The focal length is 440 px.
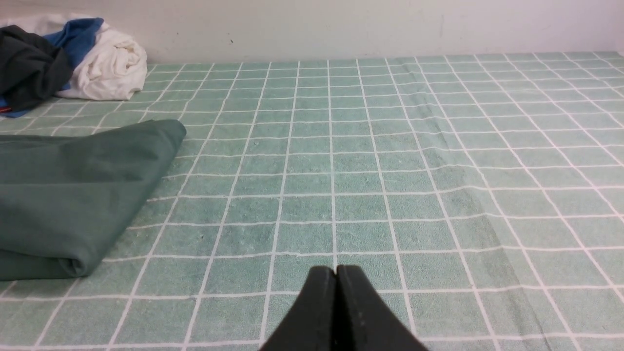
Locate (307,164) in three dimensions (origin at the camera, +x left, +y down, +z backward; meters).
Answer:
(0.014, -0.020, -0.462)

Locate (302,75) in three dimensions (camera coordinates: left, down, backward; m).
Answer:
(0.030, -0.170, -0.695)

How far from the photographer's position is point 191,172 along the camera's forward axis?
454 millimetres

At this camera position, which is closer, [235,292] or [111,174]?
[235,292]

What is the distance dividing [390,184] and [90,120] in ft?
1.307

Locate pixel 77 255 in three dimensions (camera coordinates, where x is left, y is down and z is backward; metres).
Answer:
(0.171, 0.051, -0.312)

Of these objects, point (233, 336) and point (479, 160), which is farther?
point (479, 160)

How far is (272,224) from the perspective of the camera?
380 millimetres

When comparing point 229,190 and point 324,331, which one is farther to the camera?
point 229,190

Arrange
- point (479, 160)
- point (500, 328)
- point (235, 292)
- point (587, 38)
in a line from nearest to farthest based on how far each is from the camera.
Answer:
1. point (500, 328)
2. point (235, 292)
3. point (479, 160)
4. point (587, 38)

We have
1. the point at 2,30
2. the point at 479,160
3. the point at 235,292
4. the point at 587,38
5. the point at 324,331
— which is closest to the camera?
the point at 324,331

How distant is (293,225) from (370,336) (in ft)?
0.979

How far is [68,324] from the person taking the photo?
29.6cm

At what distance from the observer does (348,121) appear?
0.549 metres

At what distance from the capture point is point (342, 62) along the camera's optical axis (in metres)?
0.743

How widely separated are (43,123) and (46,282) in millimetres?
319

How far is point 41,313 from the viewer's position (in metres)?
0.304

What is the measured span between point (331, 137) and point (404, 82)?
0.207 m

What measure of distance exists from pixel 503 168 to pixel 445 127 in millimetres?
102

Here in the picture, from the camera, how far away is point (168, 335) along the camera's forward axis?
28.7cm

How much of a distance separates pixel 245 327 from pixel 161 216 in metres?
0.153

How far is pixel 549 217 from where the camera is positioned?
1.244 ft

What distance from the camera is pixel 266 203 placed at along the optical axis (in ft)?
1.331
